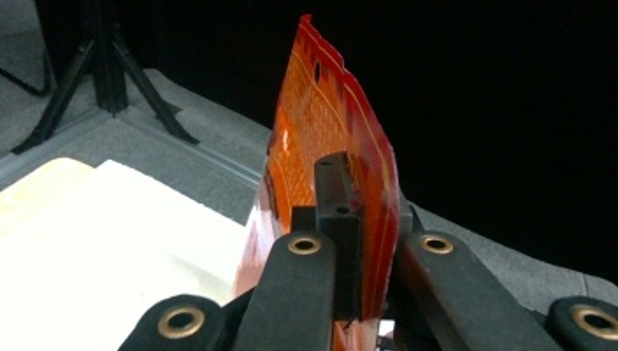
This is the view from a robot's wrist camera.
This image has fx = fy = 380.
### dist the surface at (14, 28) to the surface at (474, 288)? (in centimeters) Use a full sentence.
distance from the surface at (14, 28) to the surface at (474, 288) is roughly 226.6 cm

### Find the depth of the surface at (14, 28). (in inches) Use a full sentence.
The range from the camera to the surface at (14, 28) is 68.2 in.

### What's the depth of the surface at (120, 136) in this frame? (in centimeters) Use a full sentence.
The surface at (120, 136) lies at roughly 141.5 cm from the camera.

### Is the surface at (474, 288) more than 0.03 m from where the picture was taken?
Yes.

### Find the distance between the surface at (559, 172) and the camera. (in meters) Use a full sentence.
The estimated depth of the surface at (559, 172) from the camera is 1.082 m.

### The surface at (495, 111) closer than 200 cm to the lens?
Yes.

